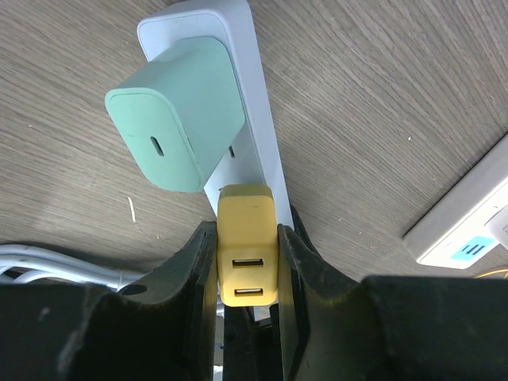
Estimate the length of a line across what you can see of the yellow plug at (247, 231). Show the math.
Actual size ~ 5.3 cm
Edge pixels: (247, 185), (247, 305)
Size in pixels = 305 - 185 = 120 px
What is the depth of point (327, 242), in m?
0.290
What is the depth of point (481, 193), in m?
0.249
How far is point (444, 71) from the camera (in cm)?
19.4
